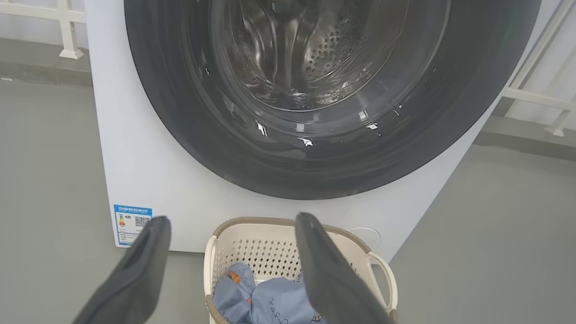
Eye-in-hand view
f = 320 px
How far away from the viewer does the door located at (485, 91) sit in inches? Answer in a sentence.

The door located at (485, 91) appears at a camera distance of 17.2 inches.

How far is pixel (541, 272) from the door located at (485, 91) in inches? Answer in a sentence.

The estimated distance from the door located at (485, 91) to pixel (541, 272) is 25.6 inches.

How far away from the viewer does pixel (22, 317) sit in inches? Answer in a sentence.

In camera coordinates, pixel (22, 317) has a depth of 16.4 inches.

